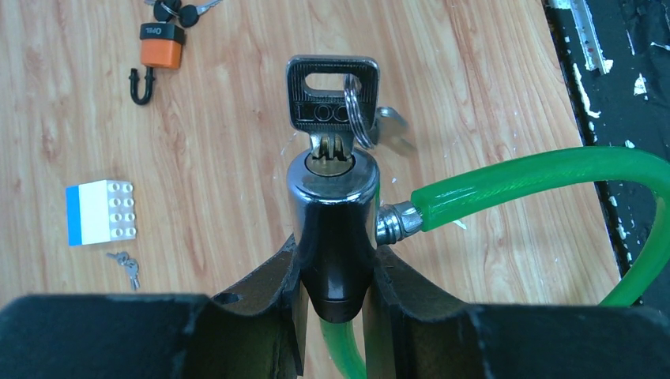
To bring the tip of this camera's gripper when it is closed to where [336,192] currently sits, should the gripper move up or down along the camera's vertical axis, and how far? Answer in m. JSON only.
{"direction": "up", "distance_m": 0.018}

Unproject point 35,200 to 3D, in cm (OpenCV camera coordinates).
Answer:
(-38.4, 1.0, 42.3)

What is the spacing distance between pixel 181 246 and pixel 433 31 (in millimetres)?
322

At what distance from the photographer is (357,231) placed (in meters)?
0.08

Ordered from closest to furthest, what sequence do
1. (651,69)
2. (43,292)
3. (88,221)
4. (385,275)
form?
1. (385,275)
2. (651,69)
3. (88,221)
4. (43,292)

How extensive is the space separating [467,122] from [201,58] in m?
0.28

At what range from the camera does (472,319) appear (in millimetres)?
38

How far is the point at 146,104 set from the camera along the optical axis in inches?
14.92

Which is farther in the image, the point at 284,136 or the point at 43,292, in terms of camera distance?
the point at 43,292

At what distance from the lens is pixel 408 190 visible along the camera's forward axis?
0.964ft

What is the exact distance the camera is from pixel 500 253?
0.891 ft

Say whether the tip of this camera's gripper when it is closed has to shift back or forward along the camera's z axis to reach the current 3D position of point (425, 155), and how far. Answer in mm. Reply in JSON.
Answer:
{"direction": "forward", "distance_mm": 142}

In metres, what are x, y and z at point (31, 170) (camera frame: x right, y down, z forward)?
(-0.391, -0.029, 0.427)

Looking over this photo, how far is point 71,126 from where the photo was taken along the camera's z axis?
1.348ft

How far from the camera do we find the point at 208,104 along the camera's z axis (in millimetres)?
356

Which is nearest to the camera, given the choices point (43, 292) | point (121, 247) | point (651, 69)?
point (651, 69)

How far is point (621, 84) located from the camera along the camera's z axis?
0.25 m

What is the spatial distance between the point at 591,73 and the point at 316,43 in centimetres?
23.1

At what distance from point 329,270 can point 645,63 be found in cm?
30.0

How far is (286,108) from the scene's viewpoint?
330mm

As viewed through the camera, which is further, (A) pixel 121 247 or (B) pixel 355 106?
(A) pixel 121 247

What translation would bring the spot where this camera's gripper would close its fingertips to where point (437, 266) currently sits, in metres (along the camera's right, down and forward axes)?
(0.082, 0.044, 0.135)

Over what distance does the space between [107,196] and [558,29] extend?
1.453ft

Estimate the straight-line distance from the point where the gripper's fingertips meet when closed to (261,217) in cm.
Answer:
19.9

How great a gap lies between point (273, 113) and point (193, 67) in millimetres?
112

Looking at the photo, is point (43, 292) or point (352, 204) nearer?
point (352, 204)

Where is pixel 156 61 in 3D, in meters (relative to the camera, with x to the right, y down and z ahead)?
(-0.193, -0.137, 0.354)
